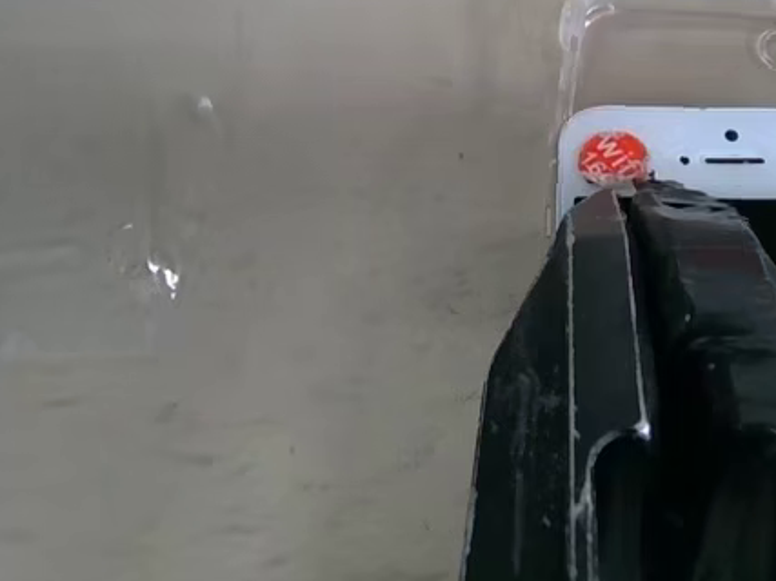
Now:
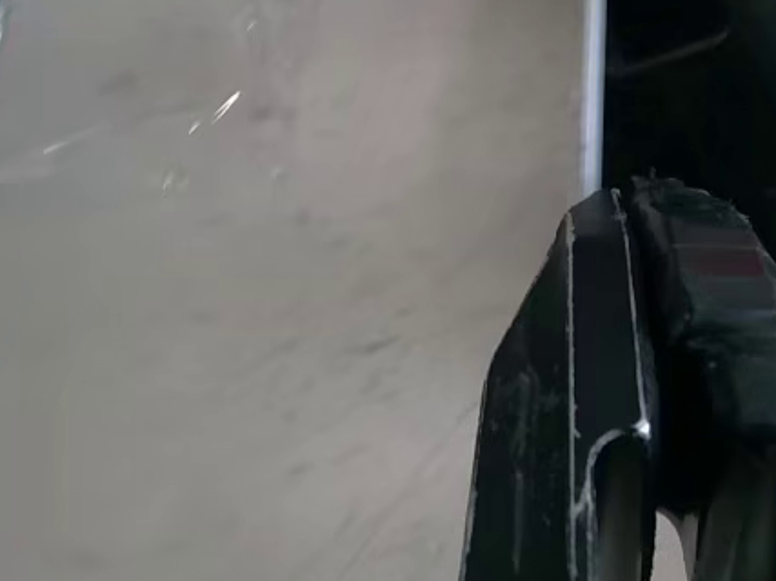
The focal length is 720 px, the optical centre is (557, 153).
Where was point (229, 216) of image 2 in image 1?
[52, 424]
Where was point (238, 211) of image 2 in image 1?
[65, 418]
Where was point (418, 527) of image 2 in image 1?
out of view
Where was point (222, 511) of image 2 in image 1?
out of view
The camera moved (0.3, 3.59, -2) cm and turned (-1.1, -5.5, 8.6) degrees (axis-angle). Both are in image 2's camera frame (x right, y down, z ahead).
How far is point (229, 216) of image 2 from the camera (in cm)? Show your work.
Match in image 1: (52, 424)
Lens distortion: too large to triangulate
Depth by eye ≈ 13.1 cm
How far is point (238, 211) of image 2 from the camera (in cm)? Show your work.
Match in image 1: (65, 418)
Lens distortion: too large to triangulate
Depth by eye ≈ 13.1 cm
